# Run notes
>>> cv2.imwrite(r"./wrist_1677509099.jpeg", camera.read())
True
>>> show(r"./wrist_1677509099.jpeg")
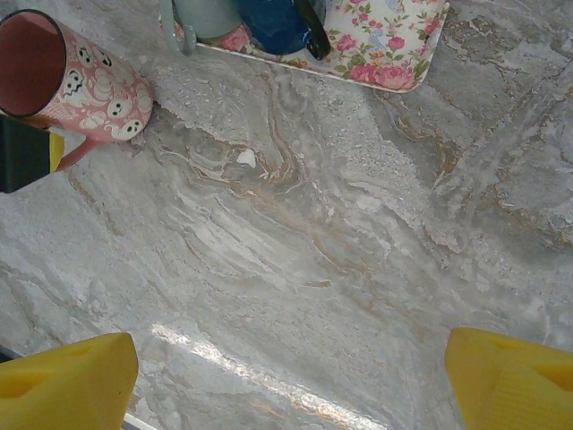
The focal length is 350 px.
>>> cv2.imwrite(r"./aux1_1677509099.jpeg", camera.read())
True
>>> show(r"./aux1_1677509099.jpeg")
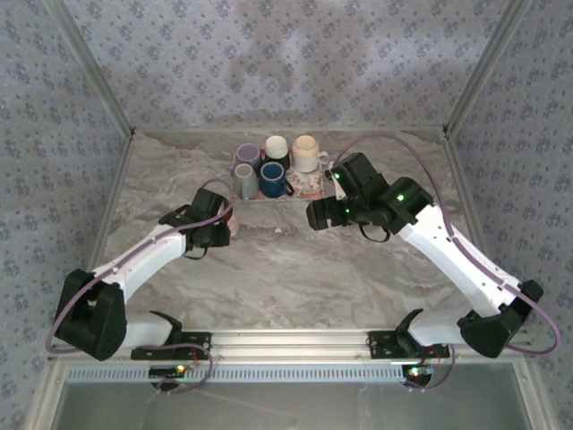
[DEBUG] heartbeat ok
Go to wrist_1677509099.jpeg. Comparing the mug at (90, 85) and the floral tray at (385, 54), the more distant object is the floral tray.
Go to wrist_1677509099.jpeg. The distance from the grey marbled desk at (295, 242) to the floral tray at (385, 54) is 21.1 centimeters.
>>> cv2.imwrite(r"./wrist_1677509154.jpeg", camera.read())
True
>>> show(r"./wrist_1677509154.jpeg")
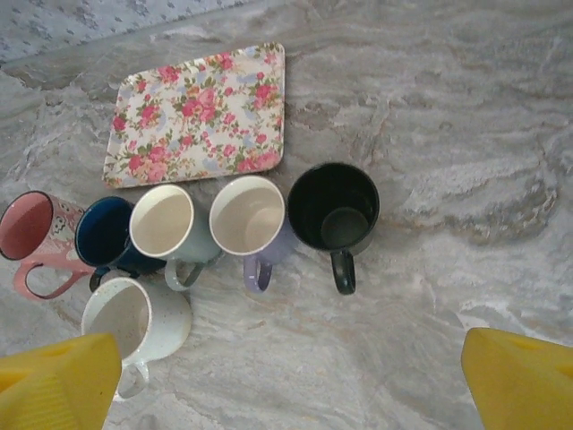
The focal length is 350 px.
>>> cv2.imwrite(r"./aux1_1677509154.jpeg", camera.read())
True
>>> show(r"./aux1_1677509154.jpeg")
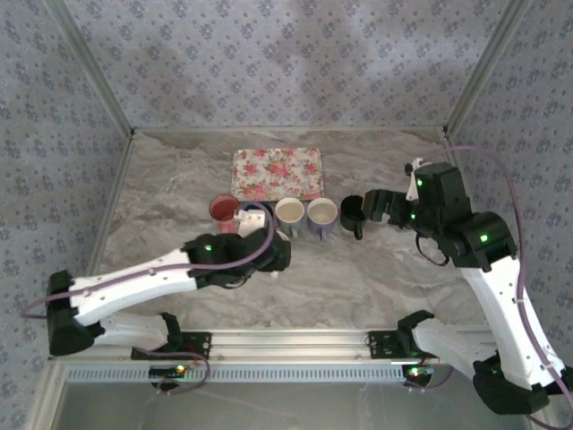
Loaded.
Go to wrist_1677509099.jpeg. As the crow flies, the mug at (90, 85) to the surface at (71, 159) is 10.0 centimeters.
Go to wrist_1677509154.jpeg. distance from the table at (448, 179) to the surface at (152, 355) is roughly 39.0 centimeters
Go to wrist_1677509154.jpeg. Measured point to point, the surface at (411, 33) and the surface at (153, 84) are 41.7 centimeters apart.
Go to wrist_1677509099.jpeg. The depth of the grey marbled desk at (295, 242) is 34.9 centimeters.
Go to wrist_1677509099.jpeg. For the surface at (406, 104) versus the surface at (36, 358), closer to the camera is the surface at (36, 358).
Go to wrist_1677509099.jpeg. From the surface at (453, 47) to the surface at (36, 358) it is 39.9 centimeters.
